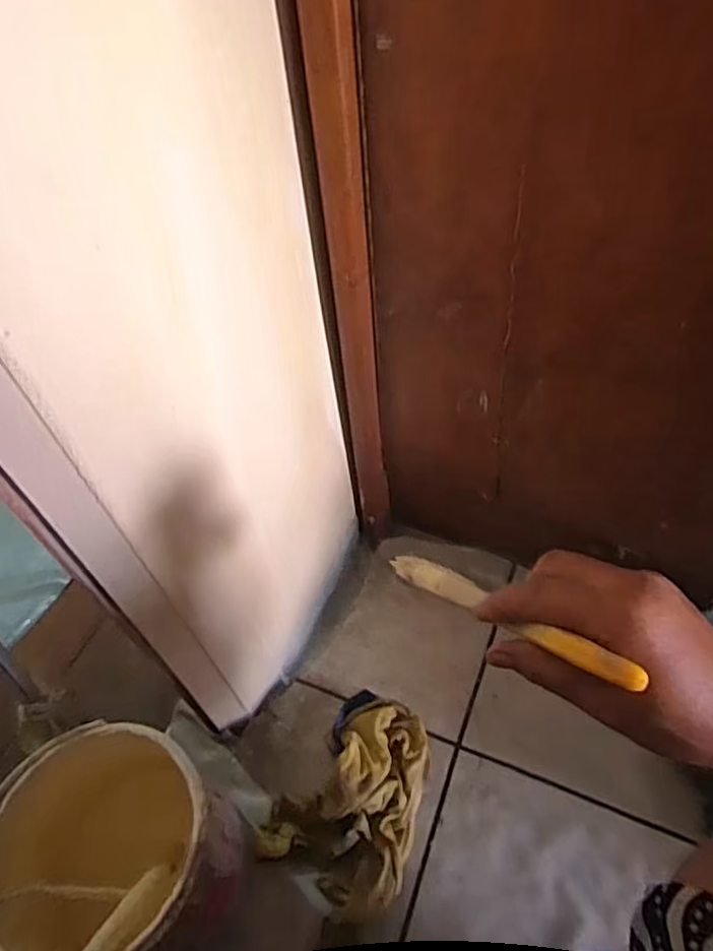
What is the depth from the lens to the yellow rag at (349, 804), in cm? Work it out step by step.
Opposite edges: (424, 728), (316, 883)
Actual size across the view: about 19.2 cm
Size in the image = sqrt((424 - 316)^2 + (883 - 728)^2) = 189 px
Focal length: about 640 px
Distance from the camera = focal length * actual size / size in the image = 640 * 19.2 / 189 = 65.0 cm
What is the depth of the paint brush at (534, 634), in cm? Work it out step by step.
Opposite edges: (390, 559), (647, 686)
Actual size across the view: about 15.5 cm
Size in the image = sqrt((647 - 390)^2 + (686 - 559)^2) = 287 px
Distance from the camera = focal length * actual size / size in the image = 640 * 15.5 / 287 = 34.6 cm
